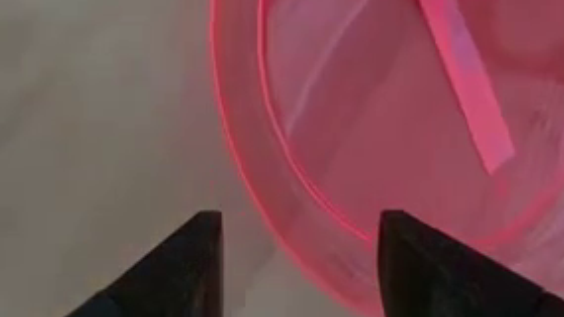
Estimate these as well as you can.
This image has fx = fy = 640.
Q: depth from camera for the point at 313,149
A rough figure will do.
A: Around 0.17 metres
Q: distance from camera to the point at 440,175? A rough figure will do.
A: Around 0.20 metres
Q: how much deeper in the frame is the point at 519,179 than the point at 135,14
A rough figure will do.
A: Around 0.06 metres
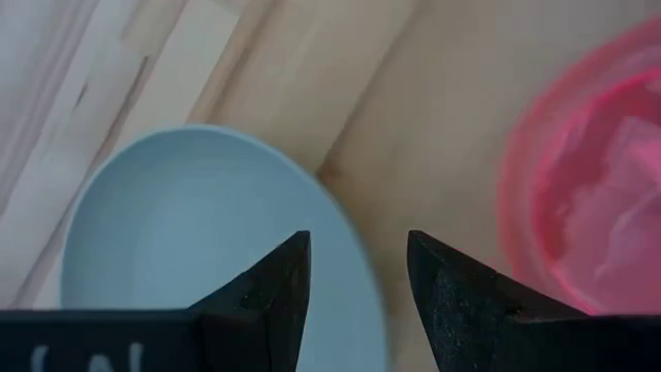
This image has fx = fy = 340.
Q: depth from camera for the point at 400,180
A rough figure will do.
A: Around 0.18 metres
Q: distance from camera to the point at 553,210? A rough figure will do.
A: Around 0.16 metres
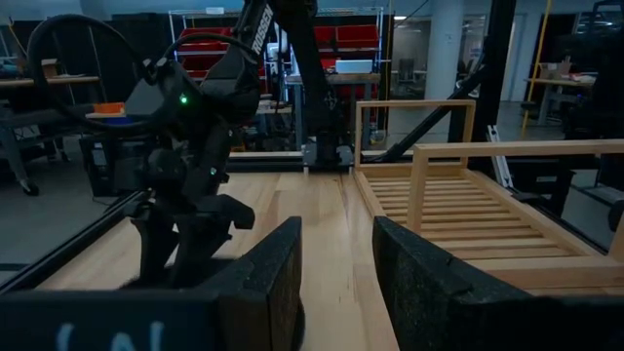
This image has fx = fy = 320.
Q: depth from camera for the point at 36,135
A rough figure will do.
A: Around 3.39 metres
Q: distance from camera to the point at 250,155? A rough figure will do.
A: Around 0.85 metres
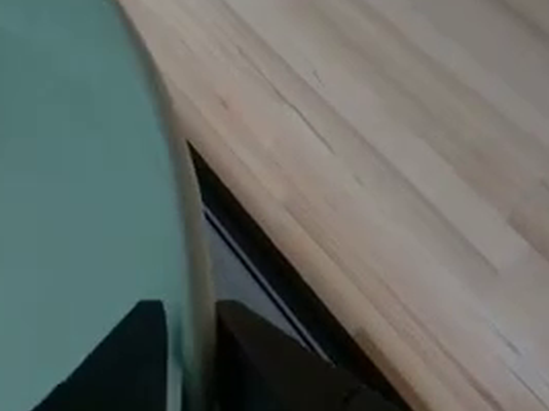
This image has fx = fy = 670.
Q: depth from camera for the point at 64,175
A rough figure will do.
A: Around 0.13 metres
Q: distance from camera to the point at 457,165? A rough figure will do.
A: Around 0.27 metres
